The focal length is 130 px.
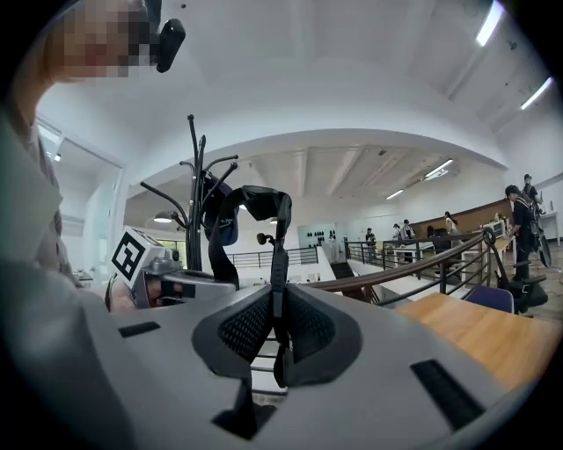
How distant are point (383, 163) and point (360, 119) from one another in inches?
123.98

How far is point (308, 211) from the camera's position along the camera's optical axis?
18.359 feet

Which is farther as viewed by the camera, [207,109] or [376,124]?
[207,109]

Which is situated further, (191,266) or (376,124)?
(376,124)

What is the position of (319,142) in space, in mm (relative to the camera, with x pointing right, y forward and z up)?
(314, 1009, 678)

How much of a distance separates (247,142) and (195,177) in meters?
0.729

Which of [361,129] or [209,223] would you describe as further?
[361,129]

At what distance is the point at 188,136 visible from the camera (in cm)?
109.2

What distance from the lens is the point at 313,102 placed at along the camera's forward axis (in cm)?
96.6

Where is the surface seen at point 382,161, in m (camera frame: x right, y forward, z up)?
(2.715, 2.948, 1.678)

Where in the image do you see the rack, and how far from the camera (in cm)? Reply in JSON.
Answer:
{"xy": [194, 203], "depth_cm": 39.4}

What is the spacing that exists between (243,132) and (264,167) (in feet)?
8.042

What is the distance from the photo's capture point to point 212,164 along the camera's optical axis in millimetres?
466

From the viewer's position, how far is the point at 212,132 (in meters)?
1.038

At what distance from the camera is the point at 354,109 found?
897 millimetres

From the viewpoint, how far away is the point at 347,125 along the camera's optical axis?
2.824 feet

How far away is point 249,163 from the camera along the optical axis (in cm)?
289.5

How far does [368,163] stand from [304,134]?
323.4cm
